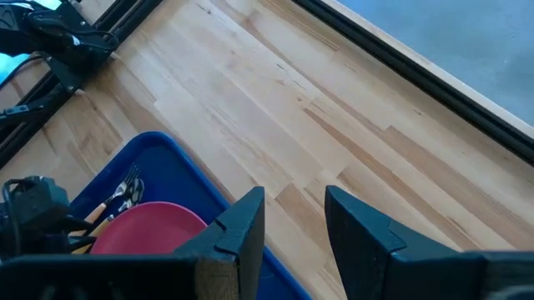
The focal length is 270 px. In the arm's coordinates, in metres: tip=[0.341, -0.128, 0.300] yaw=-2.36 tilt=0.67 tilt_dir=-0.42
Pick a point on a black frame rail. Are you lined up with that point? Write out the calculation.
Black frame rail: pixel (482, 119)
Spot straight below the gripper: (337, 215)
Gap right in the image: about 0.202 m
Gap up in the image: about 0.127 m
Image right, in the arm's axes = (cos(yaw), sin(yaw)) = (cos(-2.36), sin(-2.36)) = (-0.710, -0.704)
Image up, in the arm's axes = (-sin(yaw), cos(yaw)) = (0.704, -0.710)
Move = gap right * image right + gap up * image up = 0.202 * (-0.710, -0.704) + 0.127 * (0.704, -0.710) = (-0.054, -0.232) m
New position = tip + move = (0.341, -0.128) + (-0.054, -0.232) = (0.287, -0.360) m
Length of the move = sqrt((-0.054)^2 + (-0.232)^2) = 0.238 m
Lined up (within 0.02 m)? 0.238 >= 0.02, so no
